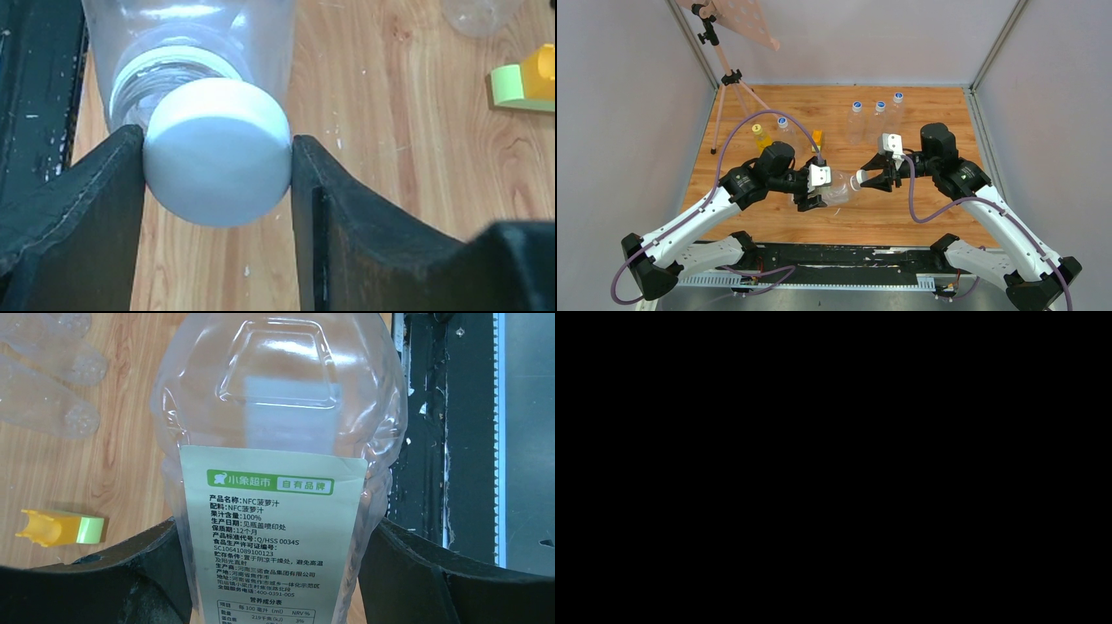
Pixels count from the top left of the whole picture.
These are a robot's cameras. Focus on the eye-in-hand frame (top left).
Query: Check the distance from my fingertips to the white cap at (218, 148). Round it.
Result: 1cm
